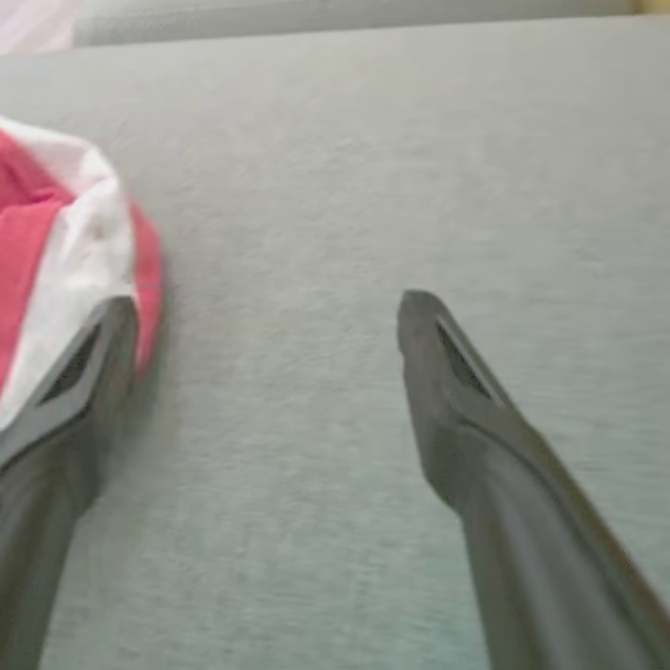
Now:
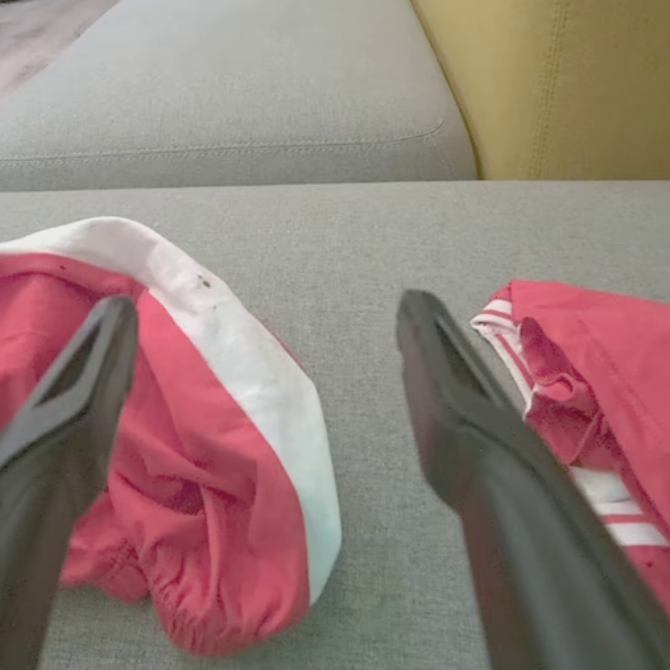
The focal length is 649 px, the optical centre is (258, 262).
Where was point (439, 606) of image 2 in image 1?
[664, 437]
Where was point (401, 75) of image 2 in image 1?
out of view
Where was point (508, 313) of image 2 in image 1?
out of view
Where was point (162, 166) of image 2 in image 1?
[281, 20]
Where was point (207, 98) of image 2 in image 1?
out of view
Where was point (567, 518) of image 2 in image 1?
on the gripper
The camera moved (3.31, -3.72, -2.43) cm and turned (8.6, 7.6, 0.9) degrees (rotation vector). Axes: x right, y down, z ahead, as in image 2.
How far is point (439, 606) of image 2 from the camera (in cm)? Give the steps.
Match in image 1: (664, 437)
Lens distortion: small
Without the rotation = (664, 437) rotated by (-8.6, -7.6, -0.9) degrees = (573, 524)
Parallax in x = 573 - 439 = 134 px
Pixels from centre = 573 - 258 = 315 px
Depth = (focal length * move right - pixels from centre * move ahead) / parallax = (649 * 3.31 - 315 * (-2.43)) / 134 = (2148.19 - (-765.45)) / 134 = 2913.64 / 134 = 21.7 cm
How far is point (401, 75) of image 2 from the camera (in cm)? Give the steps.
Match in image 1: out of view, so can't triangulate
Depth by eye ≈ 73.4 cm
